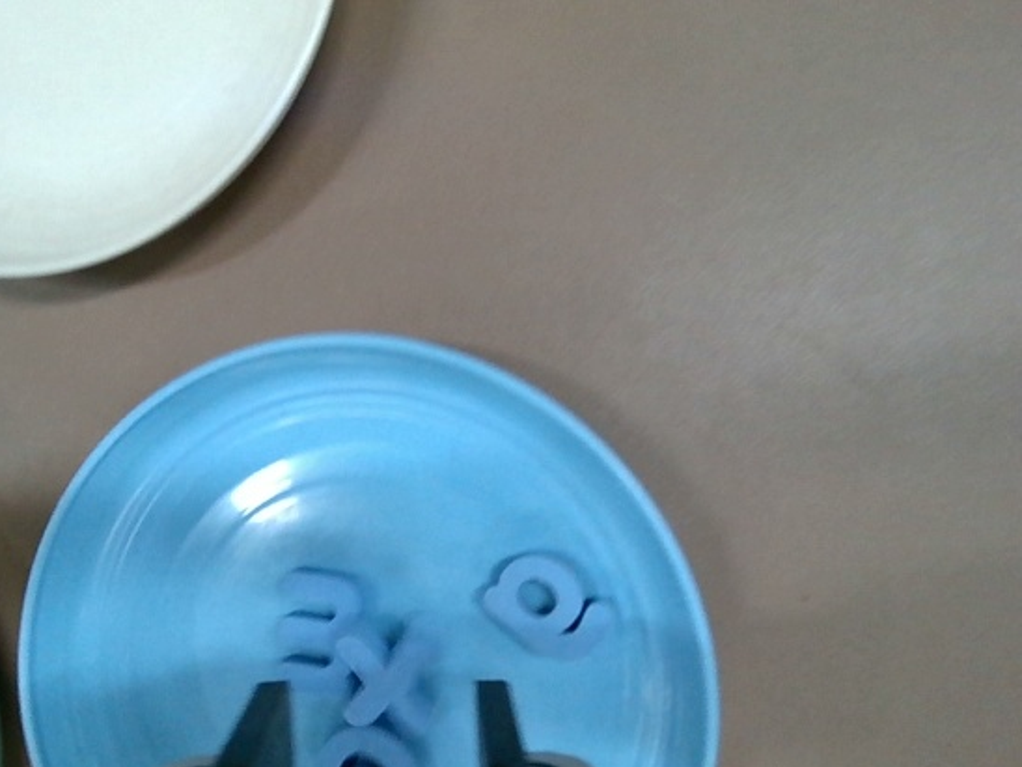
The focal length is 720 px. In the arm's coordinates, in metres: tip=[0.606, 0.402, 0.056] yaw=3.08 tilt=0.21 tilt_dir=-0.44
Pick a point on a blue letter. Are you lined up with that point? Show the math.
Blue letter: pixel (385, 676)
Spot straight below the gripper: (420, 653)
Offset right in the picture: about -0.010 m
Offset up in the picture: about -0.008 m
Picture right, in the arm's axes = (cos(yaw), sin(yaw)) = (cos(3.08), sin(3.08)) = (-0.998, 0.062)
Picture up, in the arm's axes = (-sin(yaw), cos(yaw)) = (-0.062, -0.998)
Move = offset right * picture right + offset up * picture up = -0.010 * (-0.998, 0.062) + (-0.008) * (-0.062, -0.998) = (0.010, 0.007) m
Target = tip + move = (0.606, 0.402) + (0.010, 0.007) = (0.616, 0.409) m
Length of the move = sqrt(0.010^2 + 0.007^2) = 0.012 m
Lined up (within 0.02 m)? 0.012 < 0.02, so yes
